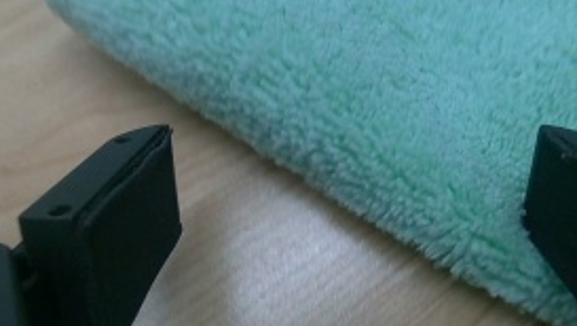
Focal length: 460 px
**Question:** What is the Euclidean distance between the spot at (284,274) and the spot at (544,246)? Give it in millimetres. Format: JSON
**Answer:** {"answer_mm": 55}

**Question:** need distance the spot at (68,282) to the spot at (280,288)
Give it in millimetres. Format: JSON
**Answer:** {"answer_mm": 48}

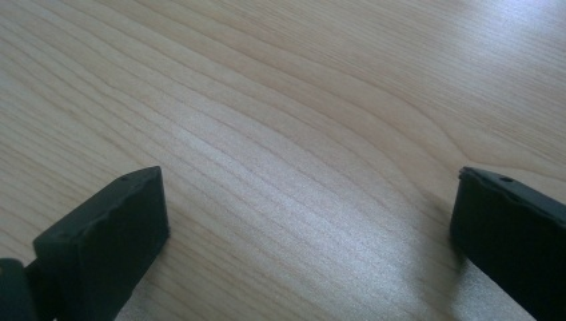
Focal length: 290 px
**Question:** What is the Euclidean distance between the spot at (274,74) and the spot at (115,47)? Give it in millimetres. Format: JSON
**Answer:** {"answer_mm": 75}

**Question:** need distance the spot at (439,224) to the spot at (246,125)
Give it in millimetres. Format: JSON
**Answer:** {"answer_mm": 78}

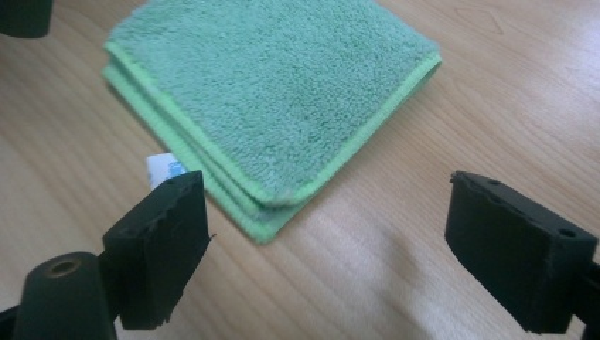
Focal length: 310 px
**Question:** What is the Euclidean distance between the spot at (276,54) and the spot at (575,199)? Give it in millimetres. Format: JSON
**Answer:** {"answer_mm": 148}

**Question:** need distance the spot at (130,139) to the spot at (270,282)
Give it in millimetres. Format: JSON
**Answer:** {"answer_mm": 96}

